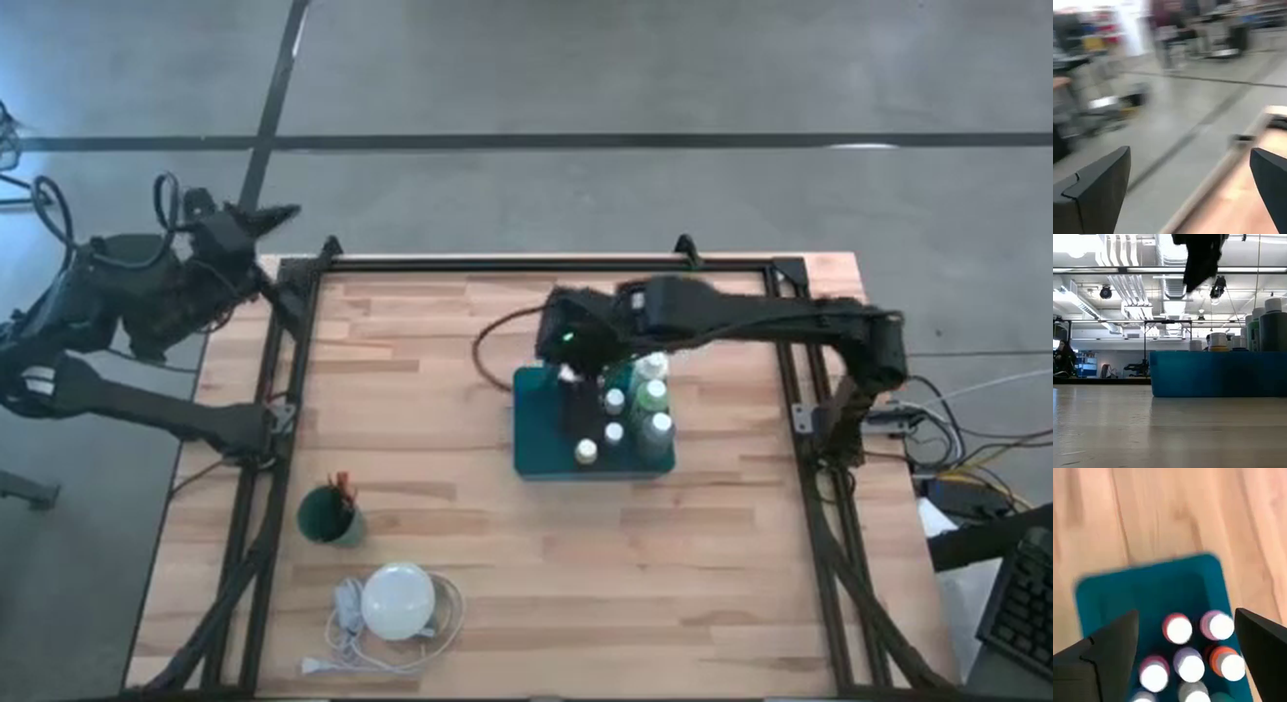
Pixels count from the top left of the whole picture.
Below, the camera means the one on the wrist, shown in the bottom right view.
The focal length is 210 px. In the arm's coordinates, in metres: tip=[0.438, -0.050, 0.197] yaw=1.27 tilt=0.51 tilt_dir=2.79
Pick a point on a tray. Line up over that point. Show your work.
Tray: pixel (1150, 591)
Going straight down, the gripper lands at: (1178, 616)
Gap right in the image ≈ -0.039 m
Gap up in the image ≈ 0.037 m
Image right, in the arm's axes = (cos(yaw), sin(yaw)) = (cos(1.27), sin(1.27)) = (0.296, 0.955)
Image up, in the arm's axes = (-sin(yaw), cos(yaw)) = (-0.955, 0.296)
Move = gap right * image right + gap up * image up = -0.039 * (0.296, 0.955) + 0.037 * (-0.955, 0.296) = (-0.047, -0.026) m
Goal = tip + move = (0.438, -0.050) + (-0.047, -0.026) = (0.391, -0.076) m
Distance to move = sqrt((-0.047)^2 + (-0.026)^2) = 0.054 m
Lined up before the move (within 0.02 m)? 0.054 >= 0.02, so no
